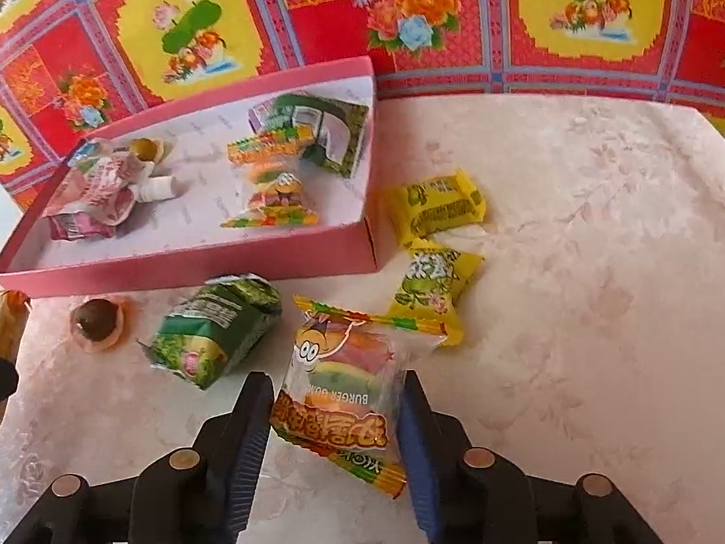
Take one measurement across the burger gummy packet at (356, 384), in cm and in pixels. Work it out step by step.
True span ≈ 4.6 cm
Edges: (340, 466), (370, 315)
Apparent span = sqrt((370 - 340)^2 + (466 - 315)^2) = 154 px
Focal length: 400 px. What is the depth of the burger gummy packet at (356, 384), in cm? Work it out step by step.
Distance = focal length * true span / apparent span = 400 * 4.6 / 154 = 11.9 cm
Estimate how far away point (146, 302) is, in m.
0.203
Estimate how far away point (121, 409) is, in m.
0.165
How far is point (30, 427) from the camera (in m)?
0.169
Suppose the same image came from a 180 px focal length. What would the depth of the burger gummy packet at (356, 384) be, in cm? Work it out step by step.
Distance = focal length * true span / apparent span = 180 * 4.6 / 154 = 5.4 cm
